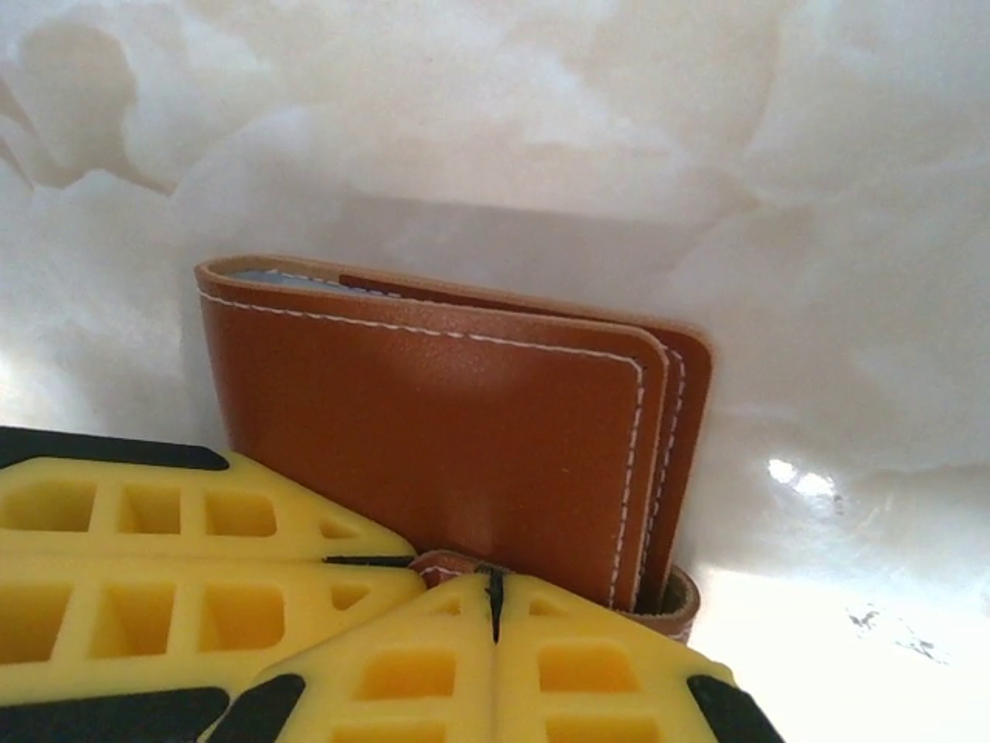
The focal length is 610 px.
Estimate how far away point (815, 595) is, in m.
0.093
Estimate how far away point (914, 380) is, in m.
0.076
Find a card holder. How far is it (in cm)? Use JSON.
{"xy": [514, 432], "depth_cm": 8.3}
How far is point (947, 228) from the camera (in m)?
0.069
